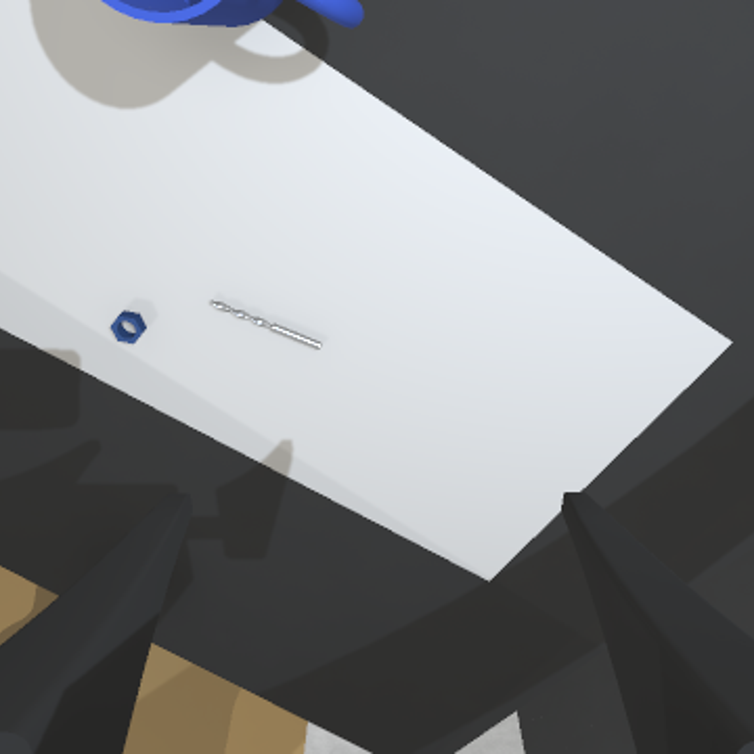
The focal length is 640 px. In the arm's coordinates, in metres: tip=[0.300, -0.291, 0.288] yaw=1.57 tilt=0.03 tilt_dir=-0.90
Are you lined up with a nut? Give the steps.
Nut: pixel (122, 331)
Where the gripper would land: (383, 226)
Gap right in the image: about -0.150 m
Gap up in the image: about -0.059 m
Image right, in the arm's axes = (cos(yaw), sin(yaw)) = (cos(1.57), sin(1.57)) = (0.001, 1.000)
Image up, in the arm's axes = (-sin(yaw), cos(yaw)) = (-1.000, 0.001)
Move = gap right * image right + gap up * image up = -0.150 * (0.001, 1.000) + (-0.059) * (-1.000, 0.001) = (0.059, -0.150) m
New position = tip + move = (0.300, -0.291) + (0.059, -0.150) = (0.359, -0.441) m
Distance to move = sqrt(0.059^2 + (-0.150)^2) = 0.161 m
Lined up (within 0.02 m)? 0.161 >= 0.02, so no
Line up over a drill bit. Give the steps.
Drill bit: pixel (273, 327)
Where the gripper would land: (383, 226)
Gap right in the image: about -0.062 m
Gap up in the image: about -0.057 m
Image right, in the arm's axes = (cos(yaw), sin(yaw)) = (cos(1.57), sin(1.57)) = (0.001, 1.000)
Image up, in the arm's axes = (-sin(yaw), cos(yaw)) = (-1.000, 0.001)
Move = gap right * image right + gap up * image up = -0.062 * (0.001, 1.000) + (-0.057) * (-1.000, 0.001) = (0.057, -0.062) m
New position = tip + move = (0.300, -0.291) + (0.057, -0.062) = (0.357, -0.353) m
Distance to move = sqrt(0.057^2 + (-0.062)^2) = 0.084 m
Already lined up (within 0.02 m)? 0.084 >= 0.02, so no
